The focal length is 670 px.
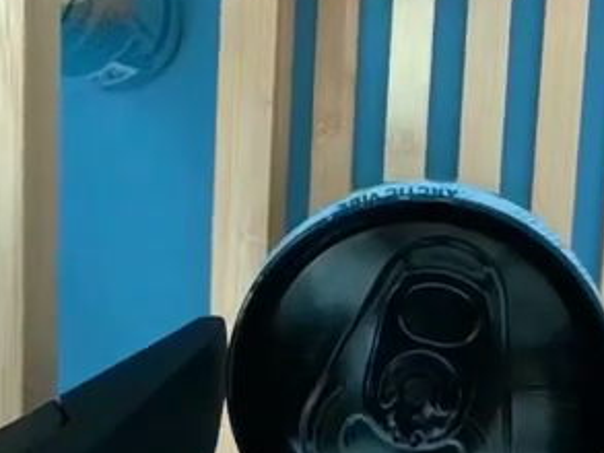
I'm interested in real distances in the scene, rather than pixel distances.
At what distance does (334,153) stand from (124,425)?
0.172 m

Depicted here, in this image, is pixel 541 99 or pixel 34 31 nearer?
pixel 34 31

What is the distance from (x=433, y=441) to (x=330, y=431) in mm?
15

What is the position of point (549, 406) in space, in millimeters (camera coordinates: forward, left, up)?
(93, -35, -26)

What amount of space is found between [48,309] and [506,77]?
17.8 cm

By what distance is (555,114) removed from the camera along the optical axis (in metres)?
0.218

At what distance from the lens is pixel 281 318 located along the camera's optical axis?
0.319ft

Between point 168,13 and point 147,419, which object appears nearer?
point 147,419

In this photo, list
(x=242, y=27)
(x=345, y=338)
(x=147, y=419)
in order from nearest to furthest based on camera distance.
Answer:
(x=147, y=419) → (x=345, y=338) → (x=242, y=27)

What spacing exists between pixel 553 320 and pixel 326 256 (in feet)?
0.110

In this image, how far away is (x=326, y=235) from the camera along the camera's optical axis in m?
0.094

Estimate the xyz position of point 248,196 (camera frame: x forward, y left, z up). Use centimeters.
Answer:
(22.2, 1.7, 1.0)

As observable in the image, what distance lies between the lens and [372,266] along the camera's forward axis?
0.312ft

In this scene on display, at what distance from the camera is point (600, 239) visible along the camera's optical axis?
220mm

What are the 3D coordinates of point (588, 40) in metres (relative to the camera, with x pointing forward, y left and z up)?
(0.217, -0.096, 0.063)

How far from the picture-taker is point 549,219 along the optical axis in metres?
0.221

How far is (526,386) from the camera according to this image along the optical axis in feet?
0.306

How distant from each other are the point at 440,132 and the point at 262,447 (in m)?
0.155

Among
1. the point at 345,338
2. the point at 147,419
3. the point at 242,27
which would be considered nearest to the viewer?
the point at 147,419

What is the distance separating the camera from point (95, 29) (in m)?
0.190

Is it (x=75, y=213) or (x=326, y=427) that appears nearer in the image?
(x=326, y=427)

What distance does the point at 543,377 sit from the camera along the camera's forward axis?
93 mm
